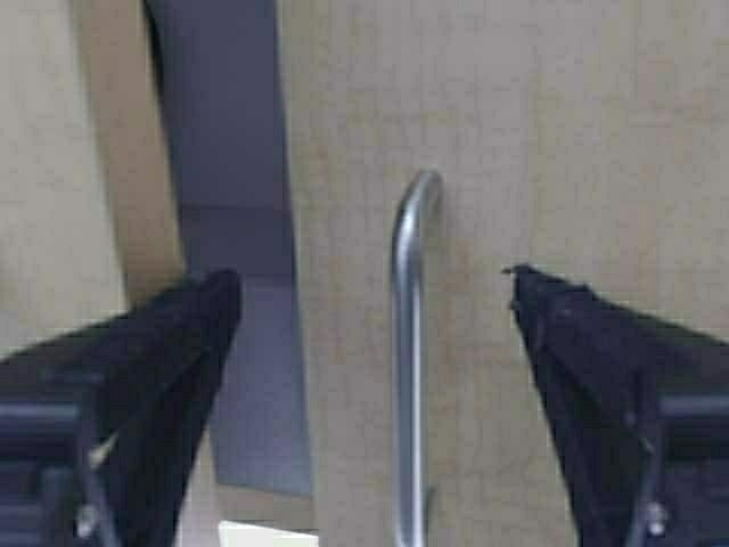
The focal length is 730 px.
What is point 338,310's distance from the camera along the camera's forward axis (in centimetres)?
19.8

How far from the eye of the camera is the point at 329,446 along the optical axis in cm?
21.4
